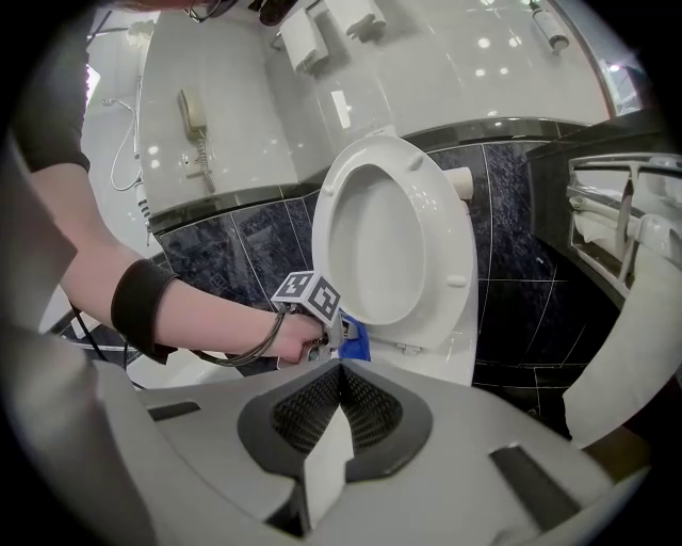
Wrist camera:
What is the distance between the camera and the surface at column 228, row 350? 167 mm or so.
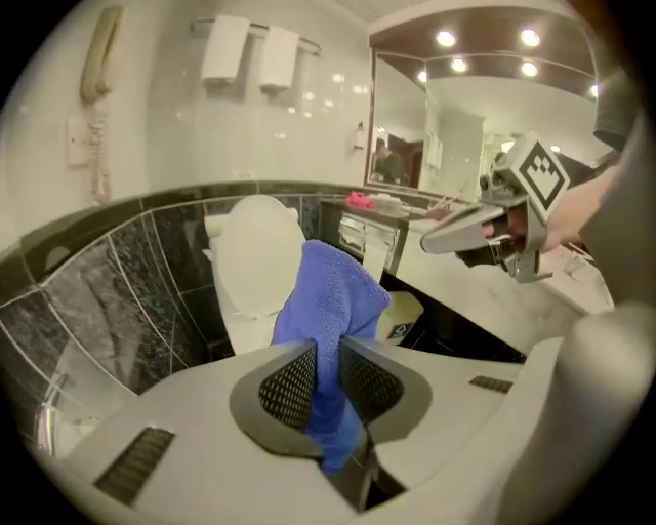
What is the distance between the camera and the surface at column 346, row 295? 106 mm or so.
